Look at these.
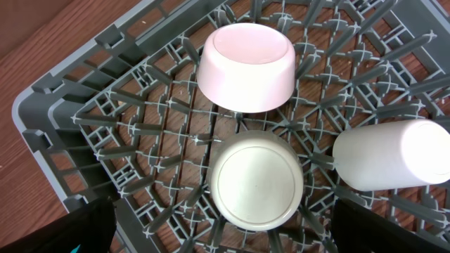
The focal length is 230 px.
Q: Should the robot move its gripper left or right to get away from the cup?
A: left
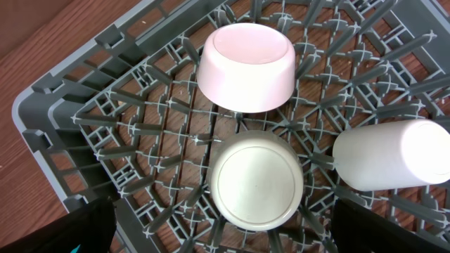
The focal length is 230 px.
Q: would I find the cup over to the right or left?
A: right
